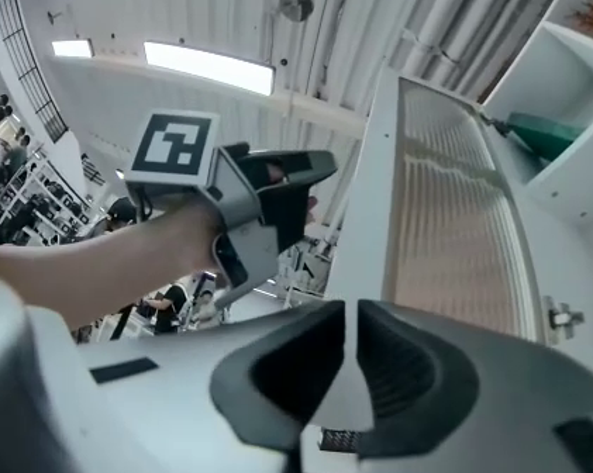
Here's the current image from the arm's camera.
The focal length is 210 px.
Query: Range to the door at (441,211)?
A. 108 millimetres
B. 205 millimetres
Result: B
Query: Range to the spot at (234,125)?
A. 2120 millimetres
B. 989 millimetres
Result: A
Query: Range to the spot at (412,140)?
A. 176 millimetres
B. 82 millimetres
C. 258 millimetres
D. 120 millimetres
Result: C
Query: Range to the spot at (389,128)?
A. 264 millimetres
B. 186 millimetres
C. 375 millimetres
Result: A
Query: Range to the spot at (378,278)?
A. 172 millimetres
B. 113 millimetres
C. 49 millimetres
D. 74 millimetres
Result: A
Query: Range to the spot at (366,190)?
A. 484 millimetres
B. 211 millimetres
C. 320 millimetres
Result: B
